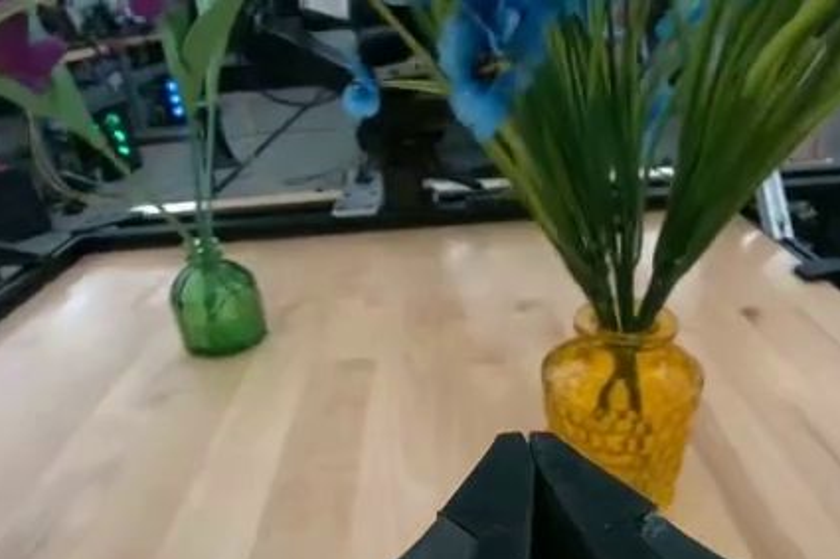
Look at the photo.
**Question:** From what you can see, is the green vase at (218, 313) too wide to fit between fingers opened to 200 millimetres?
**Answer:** no

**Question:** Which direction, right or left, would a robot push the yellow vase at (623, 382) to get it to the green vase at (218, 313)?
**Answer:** left

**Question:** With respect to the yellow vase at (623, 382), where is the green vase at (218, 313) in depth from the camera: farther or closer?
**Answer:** farther

